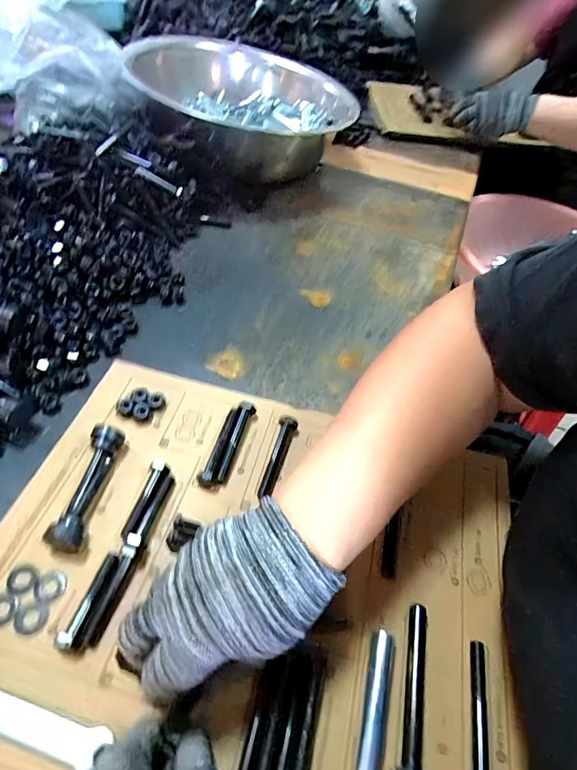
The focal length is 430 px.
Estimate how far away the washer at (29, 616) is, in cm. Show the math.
Edge pixels: (13, 618), (48, 618)
Real size ≈ 2.3 cm
Size in the image = 48 - 13 = 35 px
Depth = focal length · real size / size in the image = 430 · 2.3 / 35 = 28.3 cm
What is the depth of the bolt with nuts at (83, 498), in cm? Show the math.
Edge pixels: (115, 427), (57, 552)
Real size ≈ 10.6 cm
Size in the image = √((115 - 57)² + (552 - 427)²) = 138 px
Depth = focal length · real size / size in the image = 430 · 10.6 / 138 = 33.0 cm
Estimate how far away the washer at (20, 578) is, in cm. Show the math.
Edge pixels: (6, 580), (37, 580)
Real size ≈ 2.1 cm
Size in the image = 37 - 6 = 31 px
Depth = focal length · real size / size in the image = 430 · 2.1 / 31 = 29.1 cm
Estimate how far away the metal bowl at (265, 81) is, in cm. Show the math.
Edge pixels: (124, 48), (347, 128)
Real size ≈ 39.2 cm
Size in the image = √((347 - 124)² + (128 - 48)²) = 237 px
Depth = focal length · real size / size in the image = 430 · 39.2 / 237 = 71.1 cm
